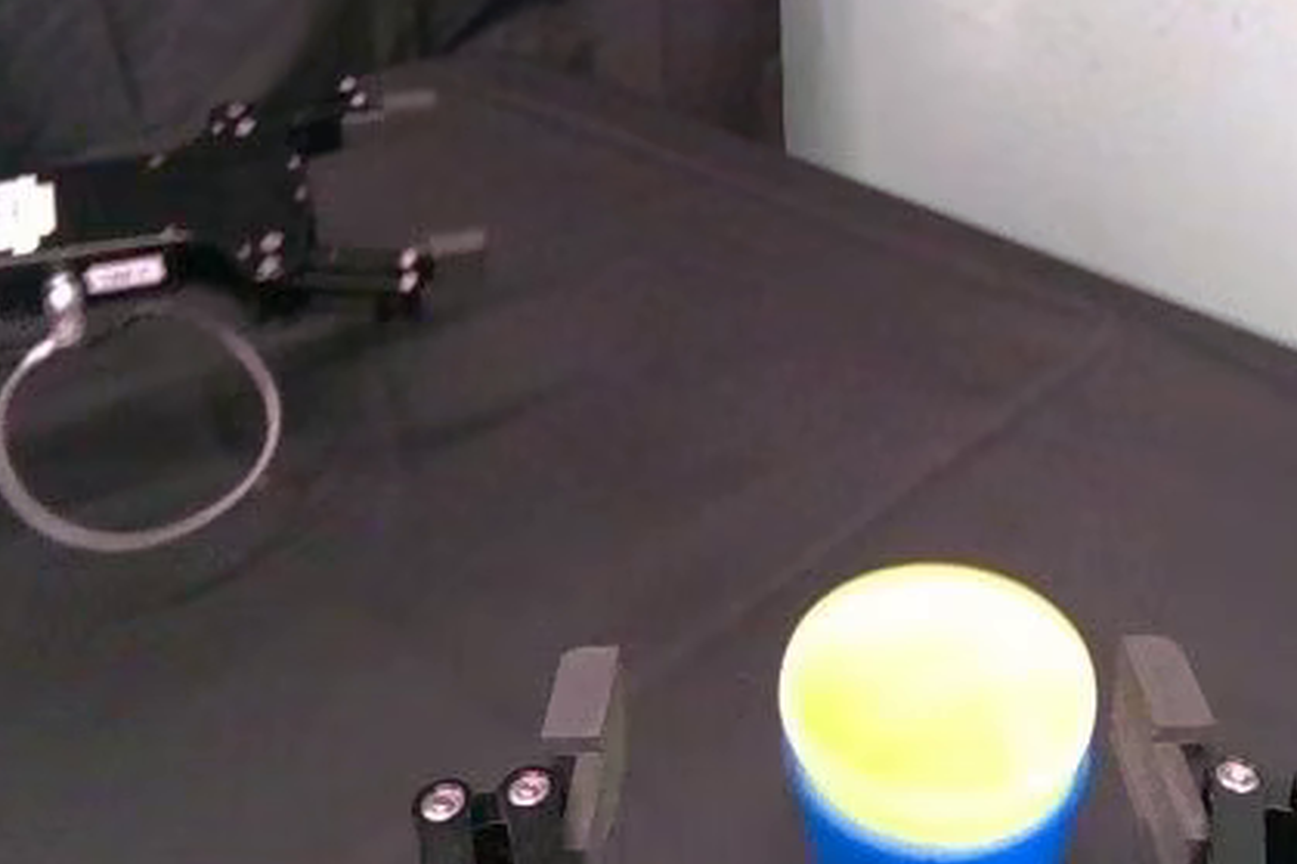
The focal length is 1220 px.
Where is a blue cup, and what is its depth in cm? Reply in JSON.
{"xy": [936, 682], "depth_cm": 25.0}
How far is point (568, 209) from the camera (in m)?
0.670
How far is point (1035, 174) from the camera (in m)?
0.944
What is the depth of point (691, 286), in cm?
58.8
